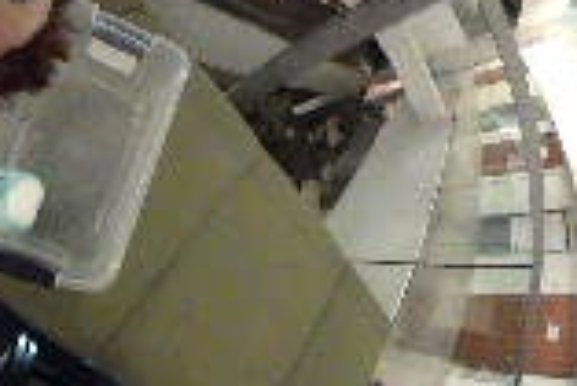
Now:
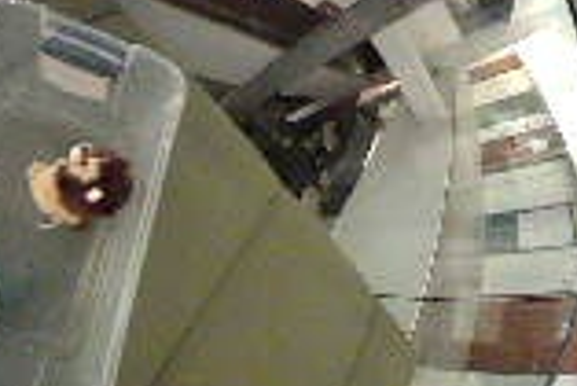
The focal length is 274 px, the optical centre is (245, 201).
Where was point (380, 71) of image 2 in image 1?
[385, 70]
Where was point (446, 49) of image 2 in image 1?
[450, 51]
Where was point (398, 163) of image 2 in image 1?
[396, 159]
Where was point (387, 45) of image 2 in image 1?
[392, 45]
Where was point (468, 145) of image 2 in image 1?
[467, 146]
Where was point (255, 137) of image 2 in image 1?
[257, 125]
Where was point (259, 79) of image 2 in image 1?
[265, 70]
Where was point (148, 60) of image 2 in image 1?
[164, 46]
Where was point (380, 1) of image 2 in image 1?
[387, 1]
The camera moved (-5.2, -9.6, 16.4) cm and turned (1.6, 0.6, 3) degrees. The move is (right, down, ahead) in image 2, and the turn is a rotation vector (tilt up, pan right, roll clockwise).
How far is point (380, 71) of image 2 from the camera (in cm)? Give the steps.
Same point in image 1: (385, 70)
Lens distortion: too large to triangulate
Depth ≈ 586.9 cm
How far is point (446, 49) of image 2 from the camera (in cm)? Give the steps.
Same point in image 1: (450, 51)
Lens distortion: too large to triangulate
Depth ≈ 502.8 cm
